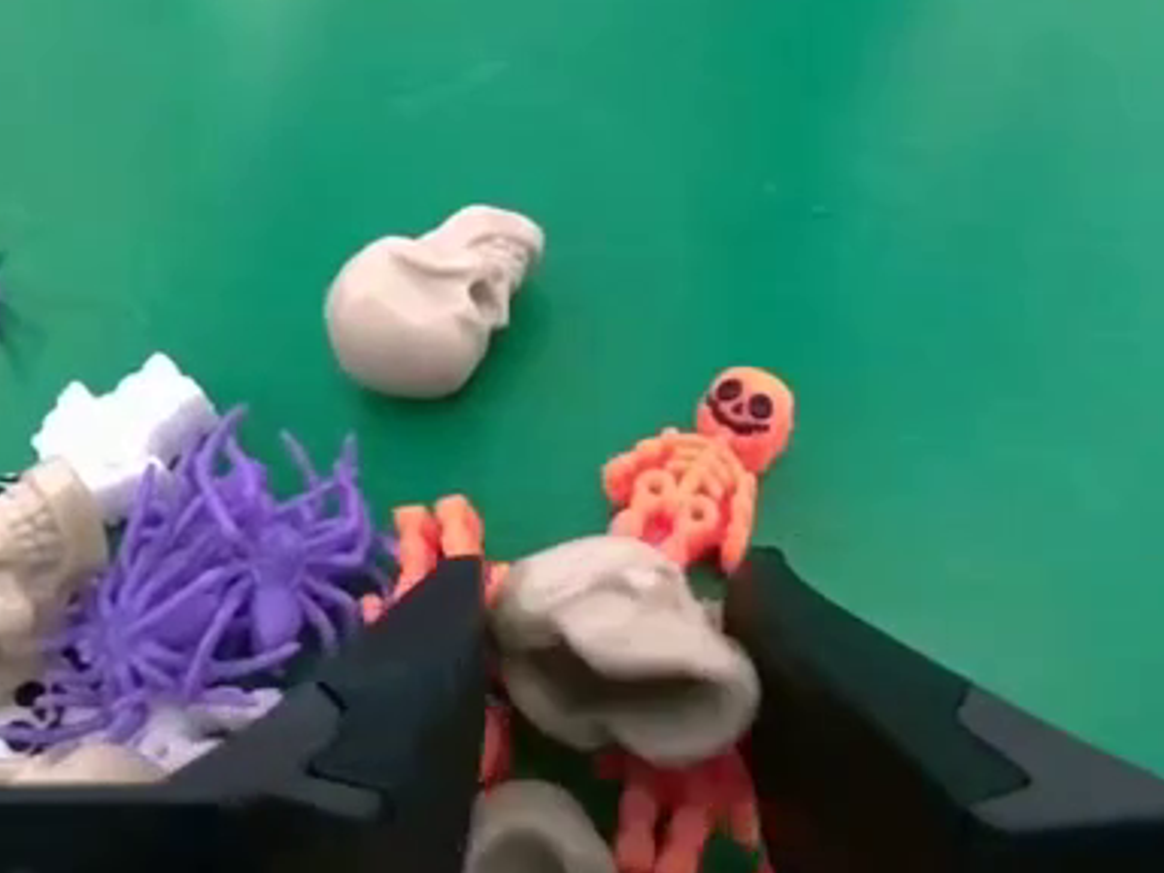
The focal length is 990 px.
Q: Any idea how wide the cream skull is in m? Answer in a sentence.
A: The cream skull is roughly 0.027 m across.
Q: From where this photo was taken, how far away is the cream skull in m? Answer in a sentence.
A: In this image, the depth of the cream skull is roughly 0.095 m.
